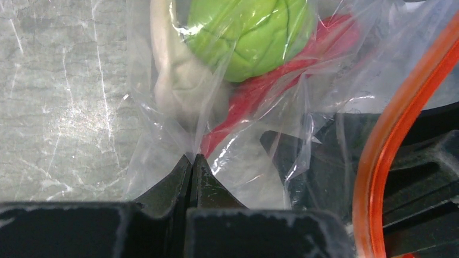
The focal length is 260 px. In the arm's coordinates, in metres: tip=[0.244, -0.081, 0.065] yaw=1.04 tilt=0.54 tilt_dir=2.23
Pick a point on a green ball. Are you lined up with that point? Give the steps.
Green ball: pixel (251, 18)
Where the gripper would land: (183, 124)
Error right in the image ≈ 0.033 m
Error up in the image ≈ 0.074 m
Image right, in the arm's axes = (cos(yaw), sin(yaw)) = (cos(1.04), sin(1.04)) = (0.506, 0.862)
Image up, in the arm's axes = (-sin(yaw), cos(yaw)) = (-0.862, 0.506)
Move = error right × image right + error up × image up = 0.033 × (0.506, 0.862) + 0.074 × (-0.862, 0.506) = (-0.047, 0.066) m
New position = tip + move = (0.244, -0.081) + (-0.047, 0.066) = (0.197, -0.015) m
Length of the move = √((-0.047)² + 0.066²) = 0.081 m
Lined up (within 0.02 m)? 0.081 ≥ 0.02, so no
